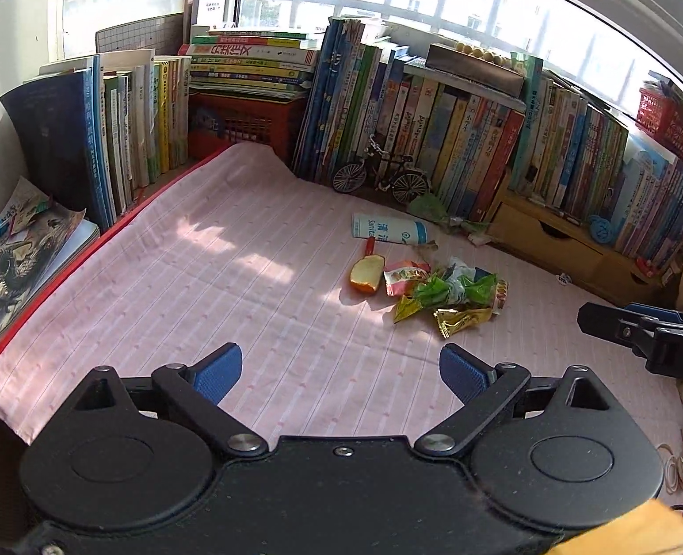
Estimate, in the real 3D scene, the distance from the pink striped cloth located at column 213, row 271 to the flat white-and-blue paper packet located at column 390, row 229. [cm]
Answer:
about 26.9 cm
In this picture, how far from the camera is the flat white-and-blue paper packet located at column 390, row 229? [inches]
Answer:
about 19.9 in
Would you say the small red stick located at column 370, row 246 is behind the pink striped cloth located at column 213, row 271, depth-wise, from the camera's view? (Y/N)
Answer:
Y
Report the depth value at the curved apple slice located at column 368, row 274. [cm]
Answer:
about 42.2 cm
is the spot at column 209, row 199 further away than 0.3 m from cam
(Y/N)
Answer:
Y
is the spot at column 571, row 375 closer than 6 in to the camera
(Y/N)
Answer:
Y
